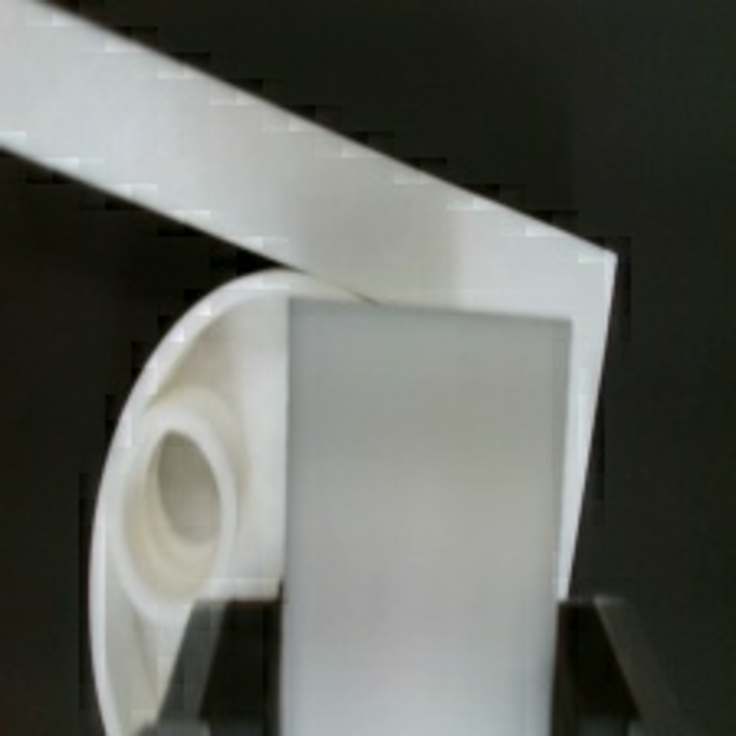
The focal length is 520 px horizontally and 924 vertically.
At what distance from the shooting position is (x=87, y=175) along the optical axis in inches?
4.97

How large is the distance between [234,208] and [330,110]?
41mm

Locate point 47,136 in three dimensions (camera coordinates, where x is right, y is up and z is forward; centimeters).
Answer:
(-7.8, 3.0, 12.5)

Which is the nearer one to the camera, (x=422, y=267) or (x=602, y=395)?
(x=422, y=267)

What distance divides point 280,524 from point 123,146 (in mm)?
73

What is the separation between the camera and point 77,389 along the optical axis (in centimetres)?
15.9

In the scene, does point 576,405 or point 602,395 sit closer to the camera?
point 576,405

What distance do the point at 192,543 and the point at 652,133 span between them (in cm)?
15.6

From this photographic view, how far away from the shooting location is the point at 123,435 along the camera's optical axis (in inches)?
5.35

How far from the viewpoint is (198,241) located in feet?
0.515

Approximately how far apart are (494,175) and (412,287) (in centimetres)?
4.4

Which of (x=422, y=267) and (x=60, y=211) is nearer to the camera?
(x=422, y=267)

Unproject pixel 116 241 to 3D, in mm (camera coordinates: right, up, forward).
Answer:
(-77, 20, 157)

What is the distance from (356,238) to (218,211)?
3.4 cm

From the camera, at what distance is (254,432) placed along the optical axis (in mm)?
155

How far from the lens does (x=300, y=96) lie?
0.510 feet

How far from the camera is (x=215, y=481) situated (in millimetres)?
154

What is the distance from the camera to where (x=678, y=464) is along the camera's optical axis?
168 millimetres

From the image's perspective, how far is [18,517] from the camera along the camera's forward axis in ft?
0.531

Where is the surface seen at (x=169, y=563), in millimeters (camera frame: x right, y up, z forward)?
(-58, -32, 148)

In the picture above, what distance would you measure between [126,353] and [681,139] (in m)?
0.174
